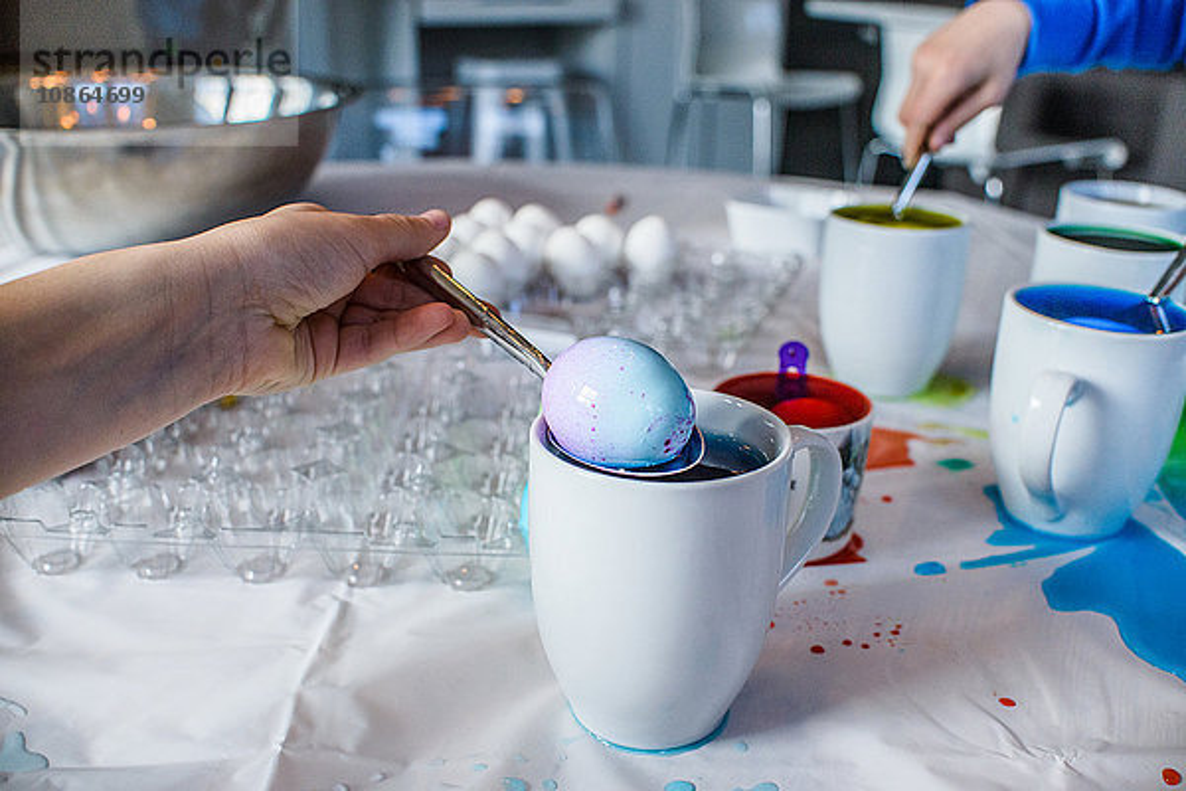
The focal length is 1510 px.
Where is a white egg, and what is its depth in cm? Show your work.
Position in the image: (574, 263)
Endpoints: (554, 232), (593, 293)
Span in pixels = √((593 - 554)² + (293 - 232)²) = 72 px
True span ≈ 4.8 cm
Distance = focal length · true span / span in pixels = 1510 · 4.8 / 72 = 100.7 cm
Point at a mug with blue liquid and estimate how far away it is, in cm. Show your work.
Position in the image: (671, 572)
Endpoints: (576, 714), (777, 418)
Span in pixels = √((777 - 576)² + (714 - 418)²) = 358 px
True span ≈ 13.0 cm
Distance = focal length · true span / span in pixels = 1510 · 13.0 / 358 = 54.8 cm
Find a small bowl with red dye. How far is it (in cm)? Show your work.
Position in the image: (825, 420)
Endpoints: (785, 374), (850, 528)
Span in pixels = √((850 - 785)² + (528 - 374)²) = 167 px
True span ≈ 7.7 cm
Distance = focal length · true span / span in pixels = 1510 · 7.7 / 167 = 69.6 cm
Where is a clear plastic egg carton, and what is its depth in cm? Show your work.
Position in the image: (678, 305)
Endpoints: (512, 313), (785, 295)
Span in pixels = √((785 - 512)² + (313 - 295)²) = 274 px
True span ≈ 17.5 cm
Distance = focal length · true span / span in pixels = 1510 · 17.5 / 274 = 96.4 cm
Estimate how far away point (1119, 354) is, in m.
0.66
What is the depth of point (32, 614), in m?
0.63
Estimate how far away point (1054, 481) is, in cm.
68.7
